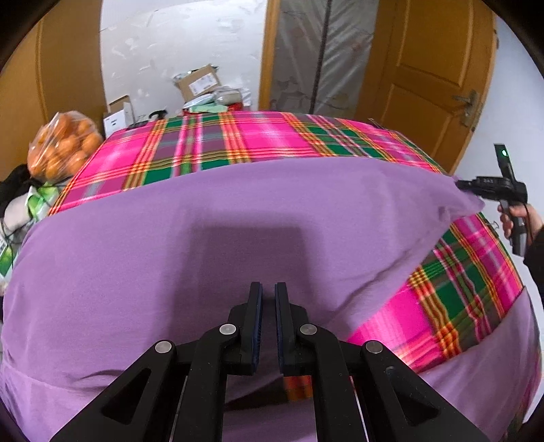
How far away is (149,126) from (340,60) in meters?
1.514

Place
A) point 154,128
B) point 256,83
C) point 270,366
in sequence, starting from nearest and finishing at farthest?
point 270,366 → point 154,128 → point 256,83

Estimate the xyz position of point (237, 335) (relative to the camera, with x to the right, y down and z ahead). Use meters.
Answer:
(-0.013, 0.040, 0.074)

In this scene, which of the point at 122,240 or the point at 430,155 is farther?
the point at 430,155

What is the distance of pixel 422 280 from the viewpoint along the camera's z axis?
159 millimetres

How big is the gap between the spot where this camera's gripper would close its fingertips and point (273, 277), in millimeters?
16

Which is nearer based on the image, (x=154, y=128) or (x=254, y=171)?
(x=254, y=171)

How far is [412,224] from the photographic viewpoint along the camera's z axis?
200 millimetres

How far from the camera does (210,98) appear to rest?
0.829m

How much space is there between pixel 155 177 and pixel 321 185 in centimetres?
19.9

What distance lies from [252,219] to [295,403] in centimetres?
14.5

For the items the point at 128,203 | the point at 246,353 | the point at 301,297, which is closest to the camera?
the point at 246,353

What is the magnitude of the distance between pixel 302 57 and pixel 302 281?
1585mm

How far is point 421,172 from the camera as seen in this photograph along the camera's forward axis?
10.65 inches

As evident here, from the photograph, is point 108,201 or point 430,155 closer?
point 108,201

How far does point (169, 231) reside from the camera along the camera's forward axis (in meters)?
0.162

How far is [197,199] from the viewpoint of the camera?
0.609 ft

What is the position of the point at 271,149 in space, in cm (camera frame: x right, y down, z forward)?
(0.2, -12.2, 28.7)

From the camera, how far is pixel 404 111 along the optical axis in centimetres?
88.9

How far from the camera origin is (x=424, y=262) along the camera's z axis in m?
0.174

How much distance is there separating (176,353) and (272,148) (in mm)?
282

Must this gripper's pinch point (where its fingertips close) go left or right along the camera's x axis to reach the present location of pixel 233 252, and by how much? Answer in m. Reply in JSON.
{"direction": "left", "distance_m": 0.028}

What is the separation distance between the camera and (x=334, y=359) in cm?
5.9

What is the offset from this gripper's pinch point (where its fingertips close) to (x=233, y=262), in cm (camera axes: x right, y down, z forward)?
(-2.7, -1.3, 1.9)

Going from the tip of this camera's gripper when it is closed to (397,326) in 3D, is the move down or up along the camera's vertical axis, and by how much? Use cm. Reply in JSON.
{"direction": "down", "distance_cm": 3.8}

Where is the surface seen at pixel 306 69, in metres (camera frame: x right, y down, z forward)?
(0.256, -1.178, 1.151)

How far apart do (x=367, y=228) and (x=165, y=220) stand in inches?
7.37
